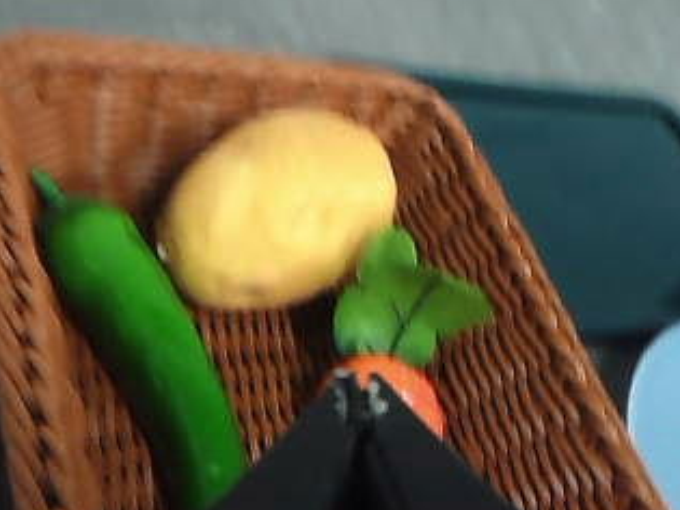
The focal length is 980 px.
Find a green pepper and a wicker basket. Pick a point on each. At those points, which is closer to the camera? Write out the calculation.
Green pepper: at (119, 294), depth ≈ 29.6 cm
Wicker basket: at (115, 115), depth ≈ 34.2 cm
Comparison: 29.6 < 34.2
Closer: green pepper
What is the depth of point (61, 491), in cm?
22.8
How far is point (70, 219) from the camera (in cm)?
30.6
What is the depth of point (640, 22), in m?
0.68
